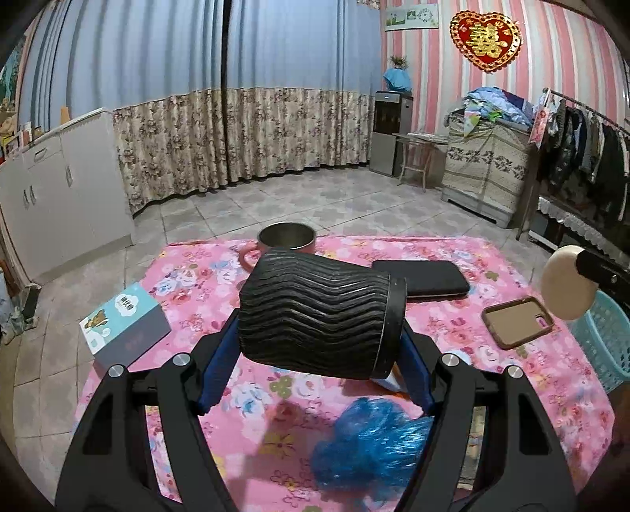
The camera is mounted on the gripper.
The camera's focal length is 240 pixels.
Tell me: the spot at (234,421) or the pink floral tablecloth at pixel (221,284), which is nearer the camera?

The spot at (234,421).

Depth reading at the crumpled blue plastic bag at pixel (370,445)?

123 millimetres.

Estimate the true distance between the small boxed carton at pixel (126,329) and the black ribbed cup at pixel (319,315).

234 millimetres.

I want to know how far the spot at (337,404) is from the camera.

194 millimetres.

Range to the small boxed carton at pixel (126,329)?

194 millimetres.

Judging from the image, how far is the crumpled blue plastic bag at pixel (370,445) from the spot at (337,404)?

73 millimetres.

Measure how far the pink floral tablecloth at pixel (221,284) and the spot at (117,282) are from each other.

1127 millimetres.

What's the camera's distance to the spot at (129,173)?

1492 millimetres.

